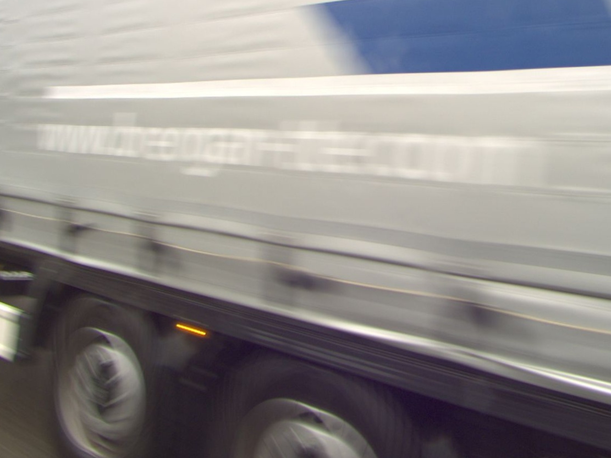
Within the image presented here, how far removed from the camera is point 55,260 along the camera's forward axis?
276 centimetres

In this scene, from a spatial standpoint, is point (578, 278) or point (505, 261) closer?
point (578, 278)

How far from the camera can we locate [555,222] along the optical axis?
143cm

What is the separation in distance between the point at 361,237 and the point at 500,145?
0.50 metres

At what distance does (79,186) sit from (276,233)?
4.24 feet

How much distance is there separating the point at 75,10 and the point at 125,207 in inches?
46.4

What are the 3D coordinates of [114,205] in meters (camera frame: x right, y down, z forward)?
(-0.85, -0.10, 2.55)

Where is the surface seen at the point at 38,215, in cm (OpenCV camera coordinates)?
(-126, -7, 276)

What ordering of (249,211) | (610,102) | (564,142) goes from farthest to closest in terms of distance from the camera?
(249,211)
(564,142)
(610,102)

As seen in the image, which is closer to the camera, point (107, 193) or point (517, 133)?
point (517, 133)

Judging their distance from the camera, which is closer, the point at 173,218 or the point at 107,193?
the point at 173,218

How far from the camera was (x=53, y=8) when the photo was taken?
300 centimetres

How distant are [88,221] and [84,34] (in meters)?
0.93

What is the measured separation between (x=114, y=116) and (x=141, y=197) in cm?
50

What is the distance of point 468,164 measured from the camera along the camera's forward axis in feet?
5.23

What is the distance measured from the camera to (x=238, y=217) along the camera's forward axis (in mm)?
2042

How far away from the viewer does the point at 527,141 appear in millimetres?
1497

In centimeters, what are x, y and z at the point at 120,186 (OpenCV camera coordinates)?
(-82, -18, 257)

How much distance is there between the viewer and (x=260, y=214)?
6.64 ft

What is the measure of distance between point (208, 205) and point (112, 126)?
92 centimetres

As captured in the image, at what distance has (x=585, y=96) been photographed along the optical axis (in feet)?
4.43

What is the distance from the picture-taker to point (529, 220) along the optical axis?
1494 mm

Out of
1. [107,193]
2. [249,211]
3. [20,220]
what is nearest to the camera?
[249,211]
